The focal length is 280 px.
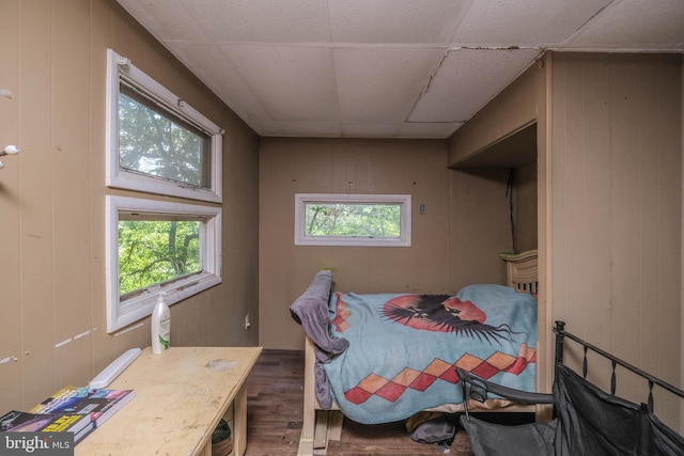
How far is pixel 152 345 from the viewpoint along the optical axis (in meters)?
1.26

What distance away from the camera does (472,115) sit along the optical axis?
7.63 ft

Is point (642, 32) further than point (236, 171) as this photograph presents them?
No

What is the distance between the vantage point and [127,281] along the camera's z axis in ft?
4.26

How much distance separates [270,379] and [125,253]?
5.38 feet

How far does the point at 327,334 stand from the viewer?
1.58 metres

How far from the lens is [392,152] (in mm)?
3010

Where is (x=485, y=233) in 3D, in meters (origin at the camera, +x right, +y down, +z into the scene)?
(1.53, 0.06, 2.98)

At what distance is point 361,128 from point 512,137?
1.29 meters

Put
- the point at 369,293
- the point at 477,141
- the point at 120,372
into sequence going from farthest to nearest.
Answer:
the point at 369,293
the point at 477,141
the point at 120,372

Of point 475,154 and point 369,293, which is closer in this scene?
point 475,154

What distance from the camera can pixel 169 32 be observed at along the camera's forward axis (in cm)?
132

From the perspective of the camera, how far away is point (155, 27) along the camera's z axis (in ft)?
4.22

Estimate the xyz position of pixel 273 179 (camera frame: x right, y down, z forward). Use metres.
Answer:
(-0.74, -0.52, 3.01)

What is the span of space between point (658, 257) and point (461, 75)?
4.69ft

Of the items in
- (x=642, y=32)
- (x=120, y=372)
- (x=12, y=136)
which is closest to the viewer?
(x=12, y=136)

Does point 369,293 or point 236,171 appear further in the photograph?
point 369,293

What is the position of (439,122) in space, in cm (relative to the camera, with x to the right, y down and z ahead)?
(87, -94, 249)

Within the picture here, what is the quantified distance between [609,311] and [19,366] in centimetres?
238

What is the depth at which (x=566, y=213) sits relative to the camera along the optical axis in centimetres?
144

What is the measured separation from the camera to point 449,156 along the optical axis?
2943 millimetres

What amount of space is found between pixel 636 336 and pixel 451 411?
102 cm

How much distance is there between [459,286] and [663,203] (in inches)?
69.2
